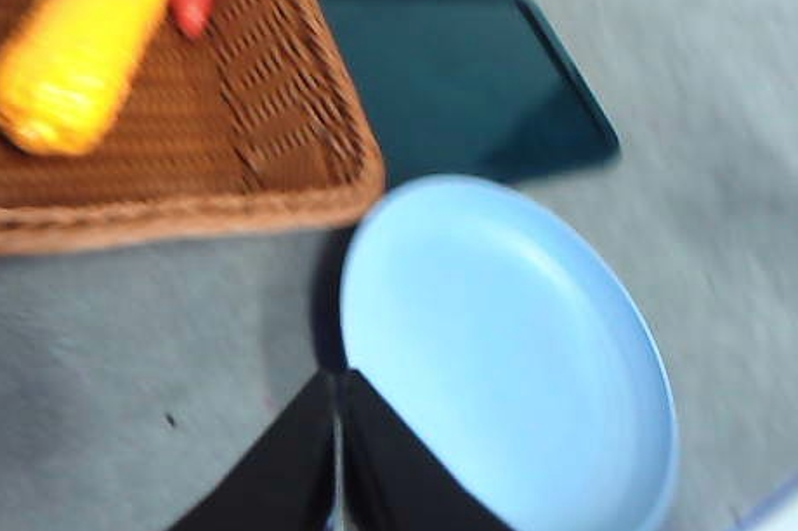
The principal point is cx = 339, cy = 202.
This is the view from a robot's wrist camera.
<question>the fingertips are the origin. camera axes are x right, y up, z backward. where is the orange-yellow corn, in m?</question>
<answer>(-0.105, 0.096, -0.193)</answer>
